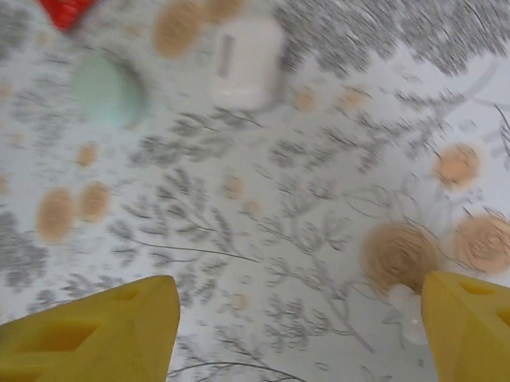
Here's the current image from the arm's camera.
Lining my fingers up with the white charging case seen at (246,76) takes a sideways move of 29 mm to the left.
The white charging case lies ahead of the gripper tips, along the gripper axis, by 151 mm.
Aiming the end effector at the white charging case requires, in the camera image, a move up.
